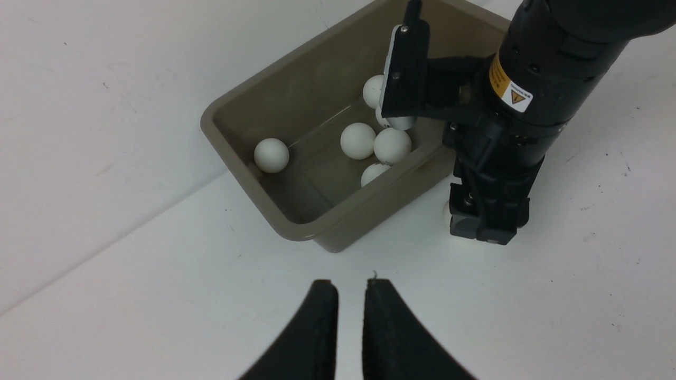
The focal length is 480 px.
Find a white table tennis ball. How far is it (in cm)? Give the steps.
Position in the image: (357, 138)
Opposite edges: (354, 159), (360, 122)
Size in pixels = sqrt((360 - 354)^2 + (159 - 122)^2) = 37 px
True size ≈ 4.0 cm
Depth = focal length * true size / size in pixels = 480 * 4.0 / 37 = 51.9 cm
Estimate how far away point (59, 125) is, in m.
0.444
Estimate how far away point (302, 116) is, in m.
0.569
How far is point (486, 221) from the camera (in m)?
0.310
